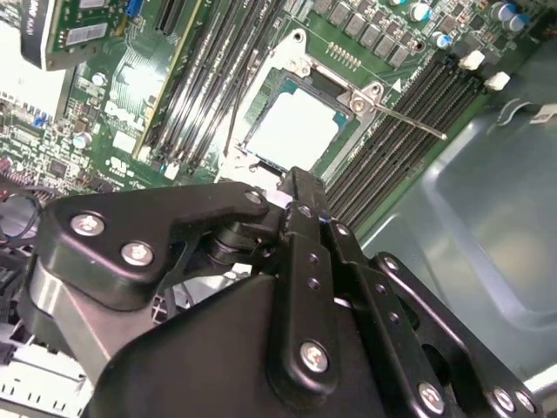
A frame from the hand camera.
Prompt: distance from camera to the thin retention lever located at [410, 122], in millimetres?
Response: 221

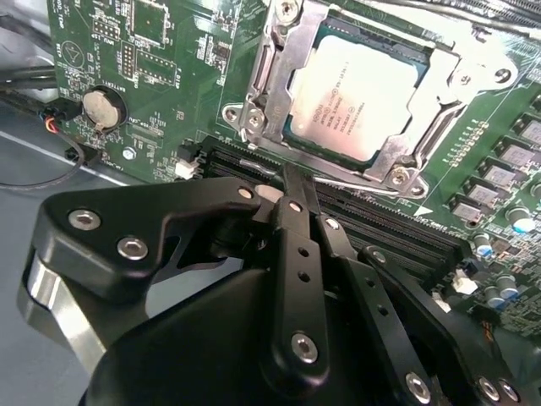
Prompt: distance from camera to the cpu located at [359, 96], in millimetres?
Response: 133

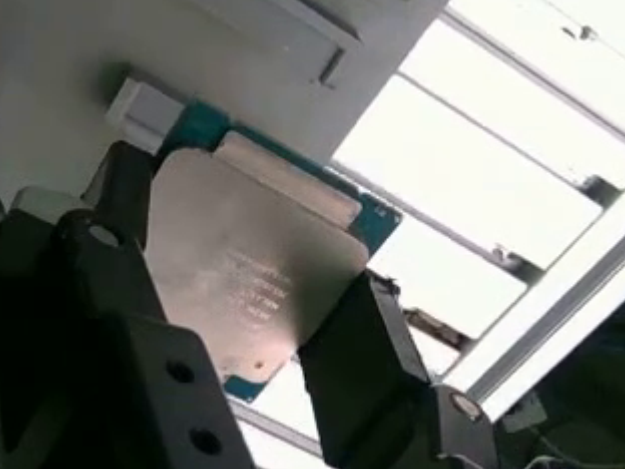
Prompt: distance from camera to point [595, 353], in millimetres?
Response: 1358

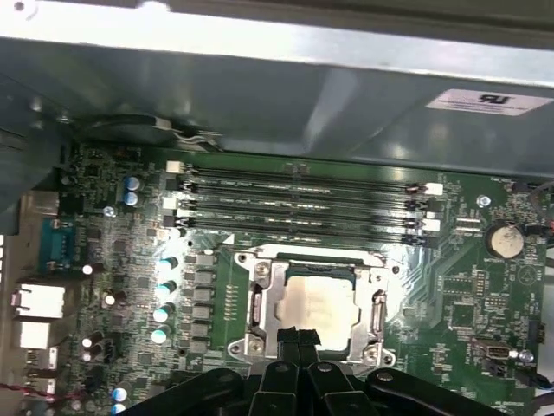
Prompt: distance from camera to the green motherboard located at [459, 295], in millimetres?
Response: 215

